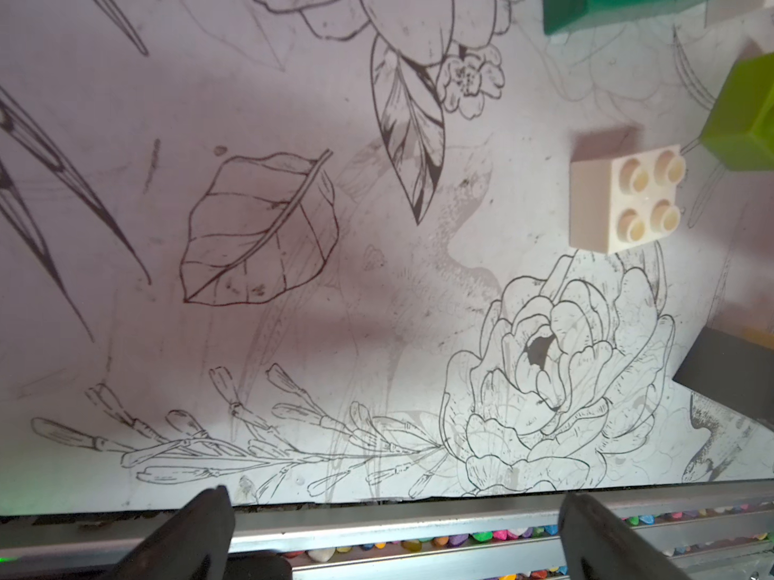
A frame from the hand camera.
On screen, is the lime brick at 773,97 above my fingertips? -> Yes.
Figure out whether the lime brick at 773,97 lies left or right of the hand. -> Should be right.
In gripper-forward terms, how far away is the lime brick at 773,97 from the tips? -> About 9.5 centimeters.
